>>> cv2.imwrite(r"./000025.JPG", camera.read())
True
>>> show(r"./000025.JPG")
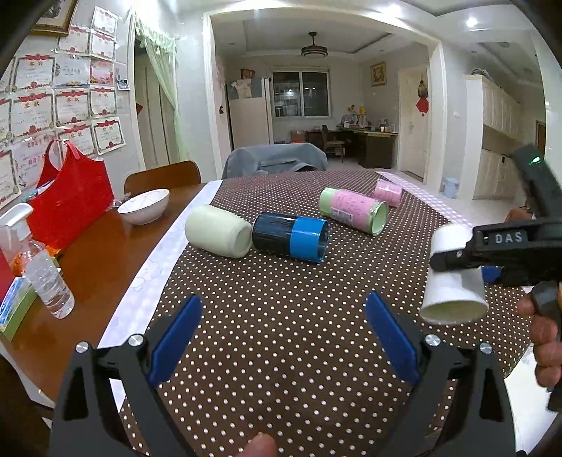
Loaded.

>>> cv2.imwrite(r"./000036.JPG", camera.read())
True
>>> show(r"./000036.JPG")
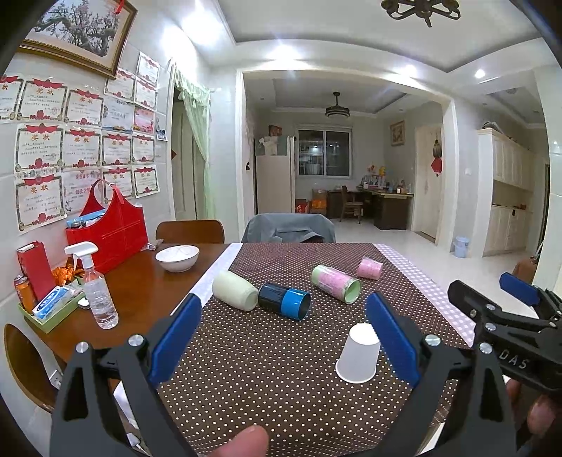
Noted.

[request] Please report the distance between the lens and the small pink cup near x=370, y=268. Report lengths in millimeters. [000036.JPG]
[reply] Approx. 607 millimetres.
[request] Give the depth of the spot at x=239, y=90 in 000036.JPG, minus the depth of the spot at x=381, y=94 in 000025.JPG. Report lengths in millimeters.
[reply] -1302 millimetres.
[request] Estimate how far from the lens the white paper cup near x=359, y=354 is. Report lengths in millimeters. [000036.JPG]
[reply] Approx. 270 millimetres.
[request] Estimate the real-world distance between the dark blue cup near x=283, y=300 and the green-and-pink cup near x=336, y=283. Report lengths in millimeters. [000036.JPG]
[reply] Approx. 148 millimetres.
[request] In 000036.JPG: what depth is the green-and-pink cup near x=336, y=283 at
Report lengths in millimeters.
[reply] Approx. 516 millimetres.
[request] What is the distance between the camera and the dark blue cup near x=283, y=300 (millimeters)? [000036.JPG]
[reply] Approx. 449 millimetres.
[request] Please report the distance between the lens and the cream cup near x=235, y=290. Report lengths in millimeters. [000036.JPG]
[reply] Approx. 478 millimetres.
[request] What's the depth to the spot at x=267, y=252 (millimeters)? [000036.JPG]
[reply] Approx. 873 millimetres.
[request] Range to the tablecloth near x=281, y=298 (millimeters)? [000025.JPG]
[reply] Approx. 268 millimetres.
